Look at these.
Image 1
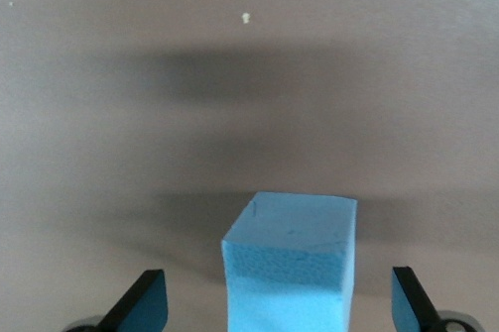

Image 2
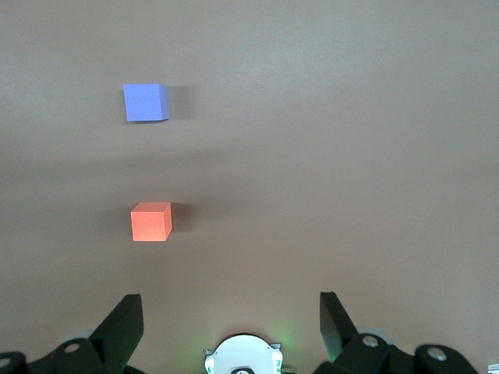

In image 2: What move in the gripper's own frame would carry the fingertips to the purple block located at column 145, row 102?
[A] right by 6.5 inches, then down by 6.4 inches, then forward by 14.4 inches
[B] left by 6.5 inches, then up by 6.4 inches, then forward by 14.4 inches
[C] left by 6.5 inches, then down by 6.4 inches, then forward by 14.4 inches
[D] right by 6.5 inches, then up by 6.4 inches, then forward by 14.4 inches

B

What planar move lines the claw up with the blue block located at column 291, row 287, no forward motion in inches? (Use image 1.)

right by 0.2 inches, then down by 0.2 inches

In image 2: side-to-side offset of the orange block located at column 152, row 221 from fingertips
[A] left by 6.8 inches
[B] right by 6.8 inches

A

